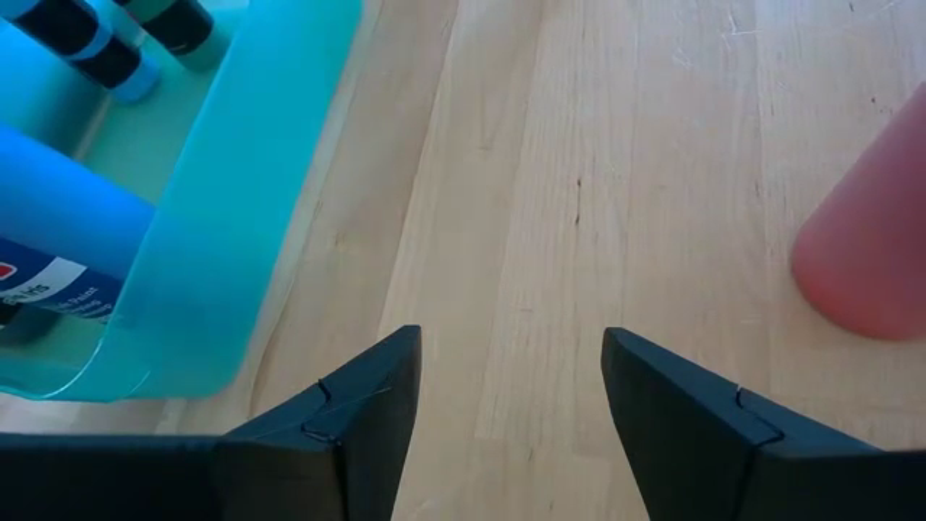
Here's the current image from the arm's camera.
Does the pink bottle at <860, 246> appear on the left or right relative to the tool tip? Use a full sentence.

The side of the gripper that the pink bottle at <860, 246> is on is the right.

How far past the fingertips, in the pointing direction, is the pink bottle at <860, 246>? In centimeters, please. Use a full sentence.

The remaining forward travel before the fingers are even with the pink bottle at <860, 246> is 2.2 centimeters.

